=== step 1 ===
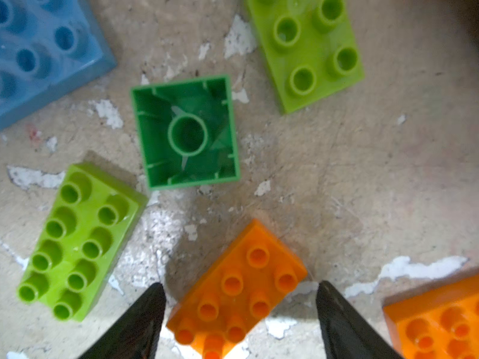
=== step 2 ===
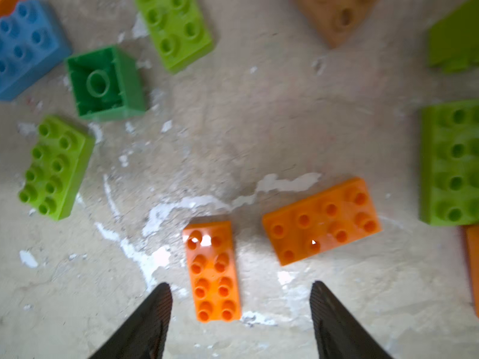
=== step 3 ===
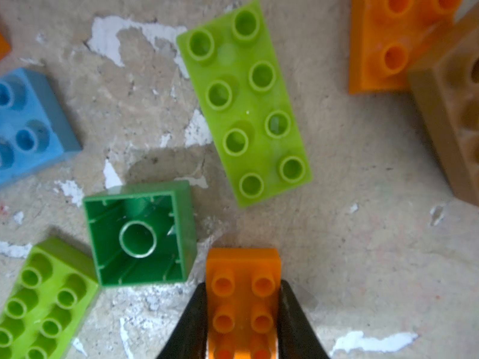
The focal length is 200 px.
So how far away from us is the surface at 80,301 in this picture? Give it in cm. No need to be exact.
Roughly 9 centimetres.
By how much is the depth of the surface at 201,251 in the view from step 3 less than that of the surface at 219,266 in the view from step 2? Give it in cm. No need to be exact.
4 centimetres.
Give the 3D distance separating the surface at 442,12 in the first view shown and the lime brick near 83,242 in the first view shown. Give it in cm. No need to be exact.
Roughly 17 centimetres.
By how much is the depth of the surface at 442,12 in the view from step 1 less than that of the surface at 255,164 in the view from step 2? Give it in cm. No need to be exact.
5 centimetres.
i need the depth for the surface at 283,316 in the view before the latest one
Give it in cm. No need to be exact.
Roughly 15 centimetres.
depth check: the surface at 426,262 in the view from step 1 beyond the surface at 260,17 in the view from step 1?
Yes.
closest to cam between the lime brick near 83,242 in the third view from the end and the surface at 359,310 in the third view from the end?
The lime brick near 83,242 in the third view from the end.
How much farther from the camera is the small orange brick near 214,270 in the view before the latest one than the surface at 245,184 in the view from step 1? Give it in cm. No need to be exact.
4 centimetres.
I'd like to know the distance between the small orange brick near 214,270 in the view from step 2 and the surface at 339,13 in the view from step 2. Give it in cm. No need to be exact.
Roughly 15 centimetres.
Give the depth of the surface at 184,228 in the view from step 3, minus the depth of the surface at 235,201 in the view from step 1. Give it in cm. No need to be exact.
-2 centimetres.
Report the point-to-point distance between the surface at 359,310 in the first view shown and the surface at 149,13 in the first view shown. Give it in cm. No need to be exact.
Roughly 16 centimetres.
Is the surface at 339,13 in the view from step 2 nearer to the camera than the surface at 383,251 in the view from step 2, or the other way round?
The surface at 339,13 in the view from step 2.
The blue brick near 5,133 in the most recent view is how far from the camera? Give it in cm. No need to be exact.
Roughly 8 centimetres.
